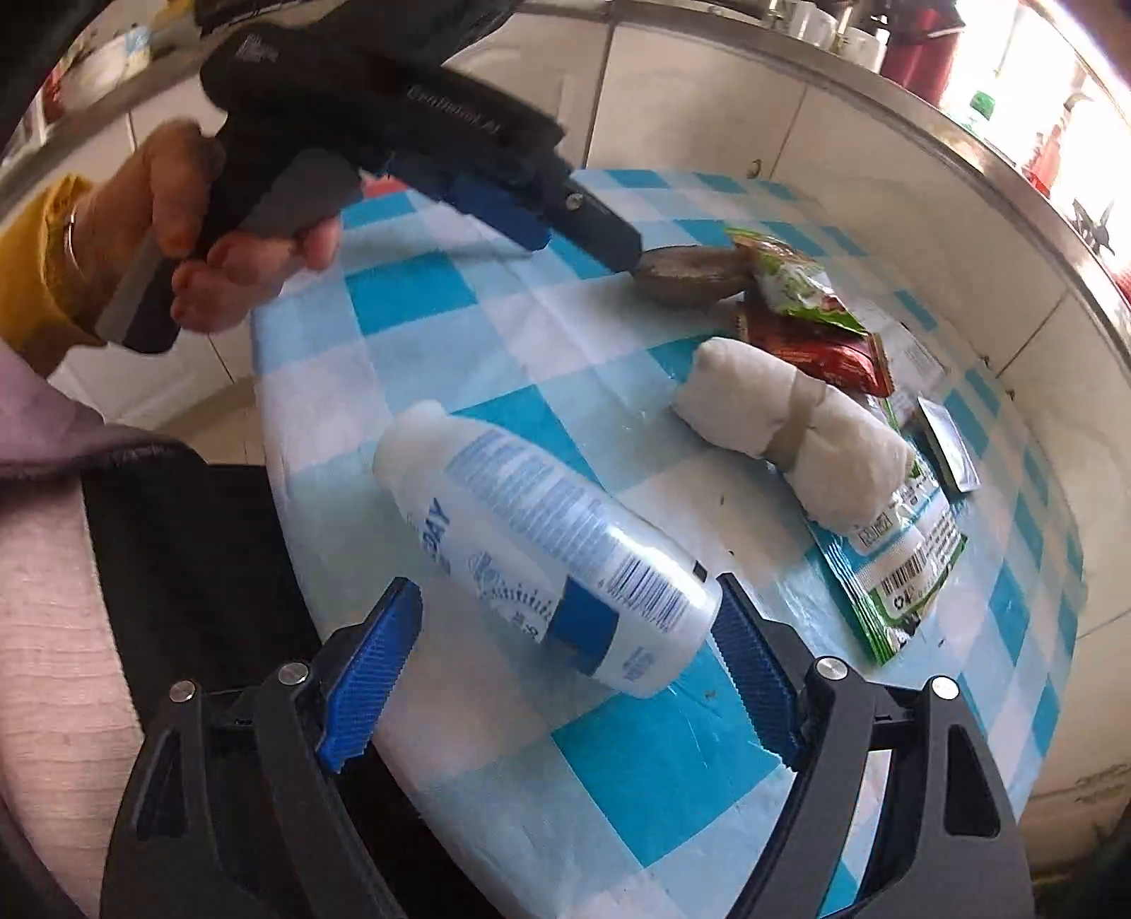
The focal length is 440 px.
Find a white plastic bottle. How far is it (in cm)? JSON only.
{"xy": [524, 531], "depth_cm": 9.5}
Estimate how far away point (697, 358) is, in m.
0.16
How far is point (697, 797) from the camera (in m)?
0.10
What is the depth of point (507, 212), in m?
0.19
